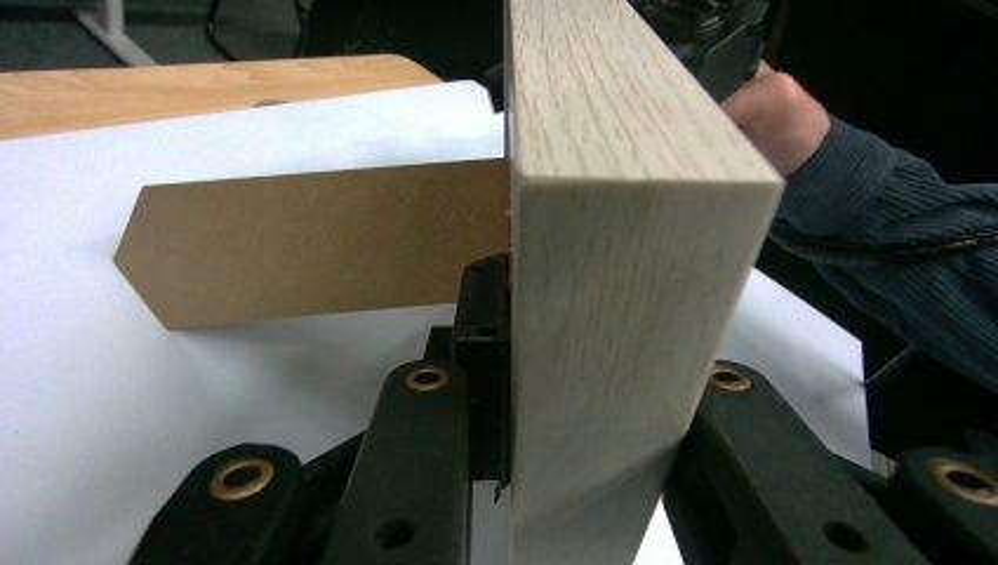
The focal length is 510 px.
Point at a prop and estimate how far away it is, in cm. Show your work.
Pixel: (311, 241)
Edges: (308, 175), (319, 313)
Span in pixels = sqrt((319 - 308)^2 + (313 - 175)^2) = 138 px
Real span: about 5.5 cm
Depth = focal length * real span / span in pixels = 510 * 5.5 / 138 = 20.3 cm
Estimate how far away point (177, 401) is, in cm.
19.8
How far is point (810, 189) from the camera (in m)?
0.295
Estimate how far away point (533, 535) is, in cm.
8.3
